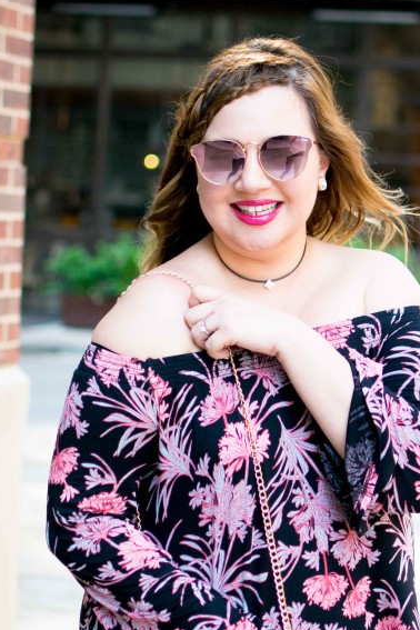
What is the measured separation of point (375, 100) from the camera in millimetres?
21325

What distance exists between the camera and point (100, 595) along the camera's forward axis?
1.92m

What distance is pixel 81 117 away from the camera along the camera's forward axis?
2266 cm

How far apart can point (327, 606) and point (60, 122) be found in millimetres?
21216

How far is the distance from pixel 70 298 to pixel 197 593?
16.8 m

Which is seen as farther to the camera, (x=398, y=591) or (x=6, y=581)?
(x=6, y=581)

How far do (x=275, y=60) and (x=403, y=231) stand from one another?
43cm

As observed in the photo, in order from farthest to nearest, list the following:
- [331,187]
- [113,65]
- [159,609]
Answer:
[113,65] > [331,187] > [159,609]

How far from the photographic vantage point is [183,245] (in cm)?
228

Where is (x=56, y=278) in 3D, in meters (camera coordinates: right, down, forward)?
(-2.48, -0.59, 22.58)

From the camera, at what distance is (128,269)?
58.0ft

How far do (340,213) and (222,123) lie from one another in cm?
35

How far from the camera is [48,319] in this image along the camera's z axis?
2047 cm

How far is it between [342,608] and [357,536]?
108 millimetres

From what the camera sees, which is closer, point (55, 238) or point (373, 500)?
point (373, 500)

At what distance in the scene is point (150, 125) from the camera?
22.4 m

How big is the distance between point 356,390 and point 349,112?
2050 cm

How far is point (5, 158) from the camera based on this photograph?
13.5 feet

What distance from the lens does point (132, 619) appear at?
190 centimetres

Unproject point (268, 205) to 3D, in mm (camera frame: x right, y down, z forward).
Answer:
(85, -159, 2035)

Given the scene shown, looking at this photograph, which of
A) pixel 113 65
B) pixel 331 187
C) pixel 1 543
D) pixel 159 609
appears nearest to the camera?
pixel 159 609

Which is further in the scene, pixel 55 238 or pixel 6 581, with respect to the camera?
pixel 55 238

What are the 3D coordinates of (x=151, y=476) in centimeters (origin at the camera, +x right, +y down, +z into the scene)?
(-8, 23, 200)
